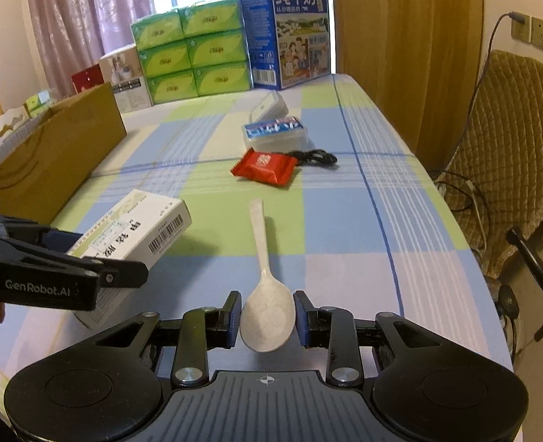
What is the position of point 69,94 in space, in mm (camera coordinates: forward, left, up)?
(1397, 1498, 968)

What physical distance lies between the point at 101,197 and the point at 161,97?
0.40 meters

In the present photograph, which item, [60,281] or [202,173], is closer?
[60,281]

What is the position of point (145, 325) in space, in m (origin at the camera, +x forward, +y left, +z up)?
(0.076, 0.042, -0.034)

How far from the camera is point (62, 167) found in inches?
12.59

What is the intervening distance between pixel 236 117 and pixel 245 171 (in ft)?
0.70

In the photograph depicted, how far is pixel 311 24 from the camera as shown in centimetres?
52.3

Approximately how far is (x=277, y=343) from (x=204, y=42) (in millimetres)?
618

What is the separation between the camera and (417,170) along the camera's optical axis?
12.15 inches

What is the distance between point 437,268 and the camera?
0.20m

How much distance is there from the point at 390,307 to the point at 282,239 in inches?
4.43

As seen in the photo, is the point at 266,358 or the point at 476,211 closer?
the point at 266,358

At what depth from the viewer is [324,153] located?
316mm

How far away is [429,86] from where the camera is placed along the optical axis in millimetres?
647

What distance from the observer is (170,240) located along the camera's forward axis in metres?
0.20

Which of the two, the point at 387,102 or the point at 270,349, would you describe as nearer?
the point at 270,349

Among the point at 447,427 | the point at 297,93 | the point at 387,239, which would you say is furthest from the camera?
the point at 297,93

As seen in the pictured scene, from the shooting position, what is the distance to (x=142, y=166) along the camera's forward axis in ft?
1.25

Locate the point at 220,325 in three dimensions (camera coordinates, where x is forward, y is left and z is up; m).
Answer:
(0.094, 0.019, -0.039)

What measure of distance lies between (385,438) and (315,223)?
225mm

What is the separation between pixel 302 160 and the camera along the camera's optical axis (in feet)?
1.07

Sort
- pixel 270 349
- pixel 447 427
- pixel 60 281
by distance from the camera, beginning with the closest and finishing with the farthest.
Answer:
pixel 447 427 < pixel 60 281 < pixel 270 349

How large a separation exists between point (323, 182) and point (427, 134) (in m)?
0.71
